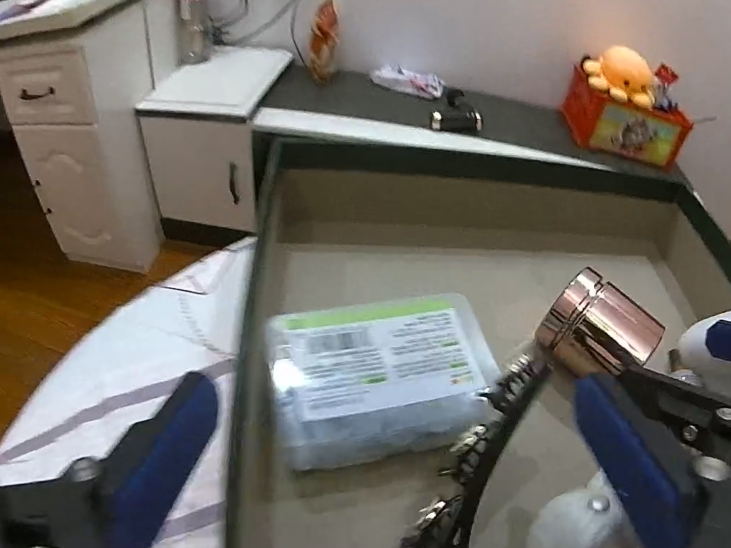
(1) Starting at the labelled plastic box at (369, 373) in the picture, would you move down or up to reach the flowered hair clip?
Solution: down
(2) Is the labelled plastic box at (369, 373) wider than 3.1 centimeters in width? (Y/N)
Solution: Y
